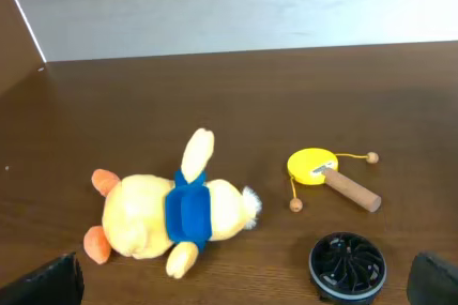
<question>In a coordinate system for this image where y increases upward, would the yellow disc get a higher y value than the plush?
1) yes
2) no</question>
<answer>1)</answer>
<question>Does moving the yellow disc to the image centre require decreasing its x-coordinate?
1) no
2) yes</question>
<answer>2)</answer>
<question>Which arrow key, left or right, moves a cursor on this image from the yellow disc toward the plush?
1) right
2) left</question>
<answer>2)</answer>
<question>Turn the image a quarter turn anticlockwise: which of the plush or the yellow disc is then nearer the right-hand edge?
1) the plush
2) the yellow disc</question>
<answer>1)</answer>
